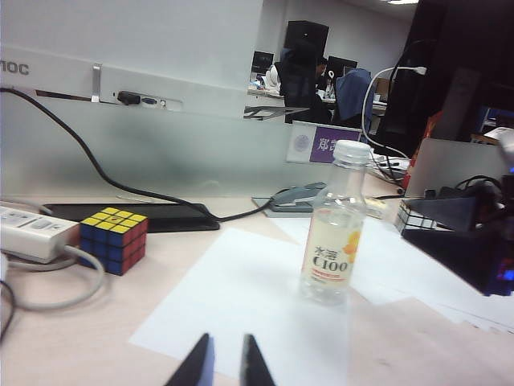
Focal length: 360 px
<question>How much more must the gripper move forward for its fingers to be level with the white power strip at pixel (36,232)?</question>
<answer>Approximately 28.0 centimeters.</answer>
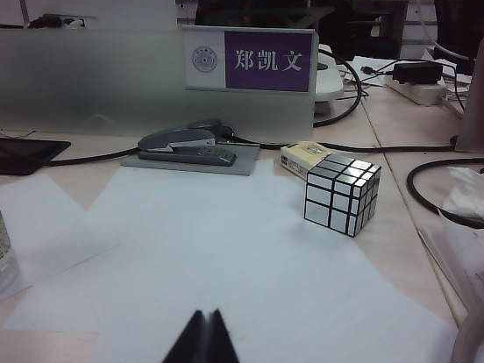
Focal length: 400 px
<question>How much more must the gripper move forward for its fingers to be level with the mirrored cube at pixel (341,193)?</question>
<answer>Approximately 25.4 centimeters.</answer>
